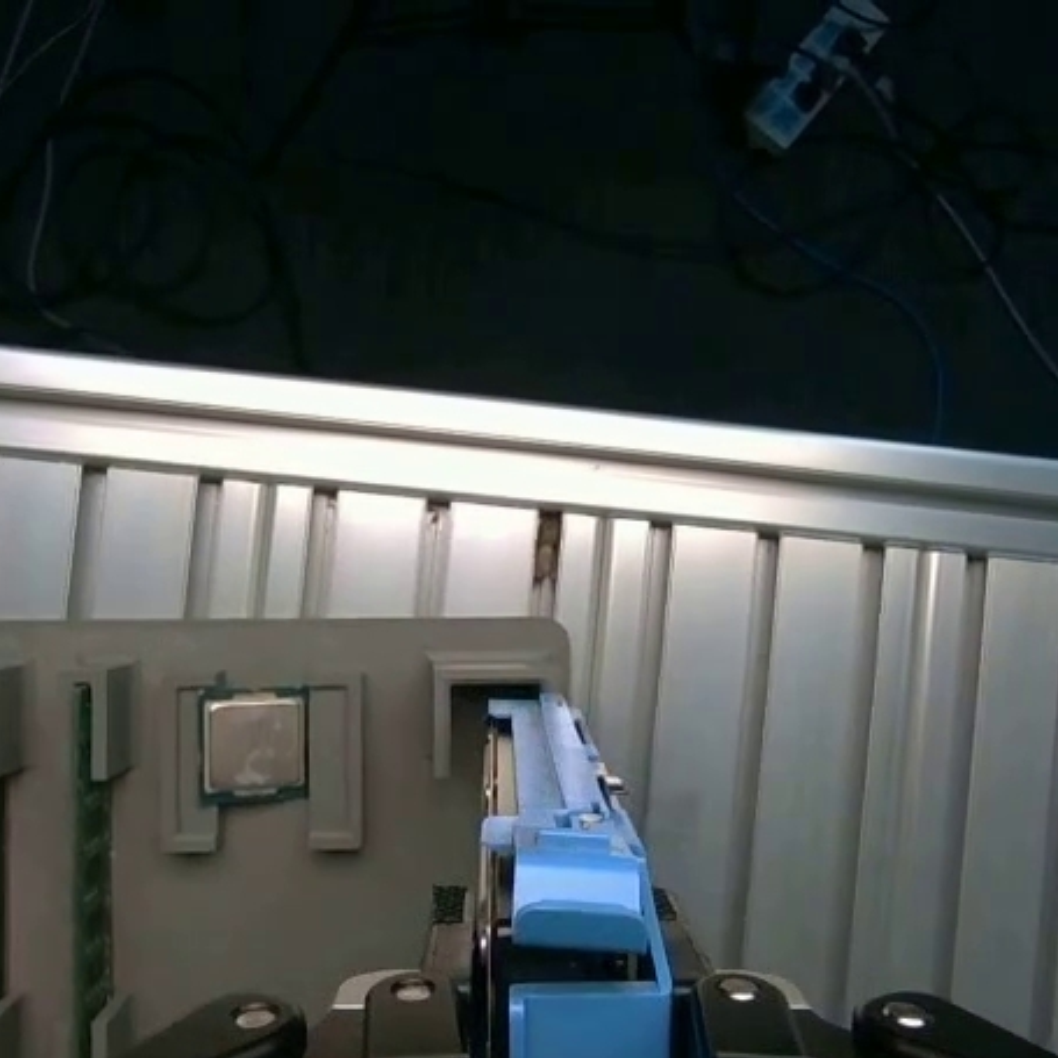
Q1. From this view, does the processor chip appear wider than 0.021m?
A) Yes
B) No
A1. A

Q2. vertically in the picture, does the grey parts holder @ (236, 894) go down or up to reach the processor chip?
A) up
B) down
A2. A

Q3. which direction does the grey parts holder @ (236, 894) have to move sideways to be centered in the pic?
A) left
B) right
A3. B

